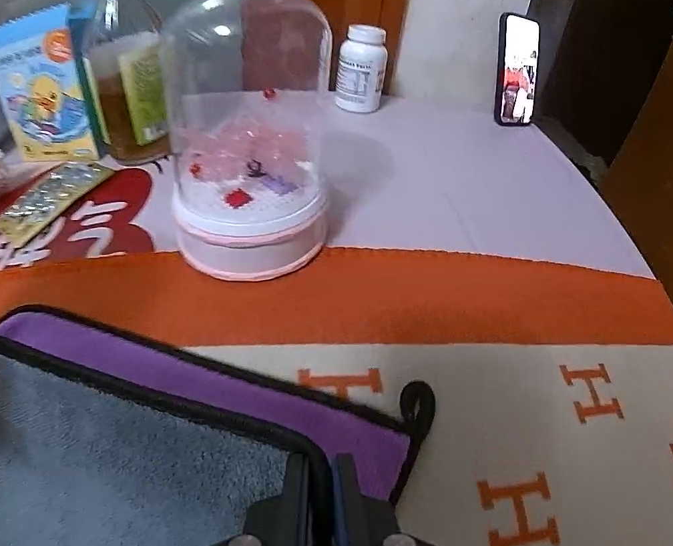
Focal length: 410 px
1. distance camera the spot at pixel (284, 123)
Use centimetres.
21.3
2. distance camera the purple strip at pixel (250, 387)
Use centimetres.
20.3
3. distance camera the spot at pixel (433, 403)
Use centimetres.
21.2
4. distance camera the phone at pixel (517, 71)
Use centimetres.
45.8
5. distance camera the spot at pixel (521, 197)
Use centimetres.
37.6
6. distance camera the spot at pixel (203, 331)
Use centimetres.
23.1
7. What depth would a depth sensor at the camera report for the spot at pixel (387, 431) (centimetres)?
19.2
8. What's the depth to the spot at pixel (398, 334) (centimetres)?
24.5
